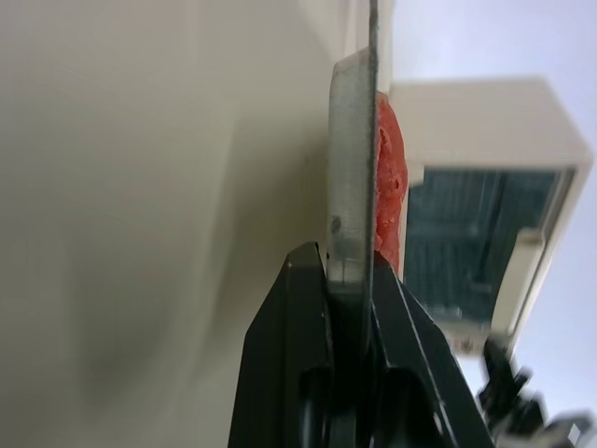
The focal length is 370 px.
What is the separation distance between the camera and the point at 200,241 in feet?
0.324

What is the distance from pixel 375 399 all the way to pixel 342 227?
28 mm

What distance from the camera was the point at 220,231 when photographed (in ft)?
0.349

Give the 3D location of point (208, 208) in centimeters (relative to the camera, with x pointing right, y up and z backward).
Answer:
(-2.4, 0.5, -10.1)

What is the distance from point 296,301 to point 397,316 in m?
0.018

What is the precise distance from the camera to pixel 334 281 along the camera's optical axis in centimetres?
6.6

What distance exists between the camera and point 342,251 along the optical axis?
6.4 cm

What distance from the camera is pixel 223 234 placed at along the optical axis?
0.108 m

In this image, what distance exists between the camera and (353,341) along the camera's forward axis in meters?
0.062

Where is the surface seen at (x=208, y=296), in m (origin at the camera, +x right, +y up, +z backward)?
(-0.025, -0.020, -0.103)

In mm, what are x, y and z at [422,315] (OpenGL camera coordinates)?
(23, -16, -67)

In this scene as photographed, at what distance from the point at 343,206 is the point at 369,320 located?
0.065ft

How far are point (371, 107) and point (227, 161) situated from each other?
0.187 ft

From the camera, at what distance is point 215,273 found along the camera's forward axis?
105 mm

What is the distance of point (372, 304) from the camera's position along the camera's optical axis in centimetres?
6.4

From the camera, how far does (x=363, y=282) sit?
6.2 centimetres
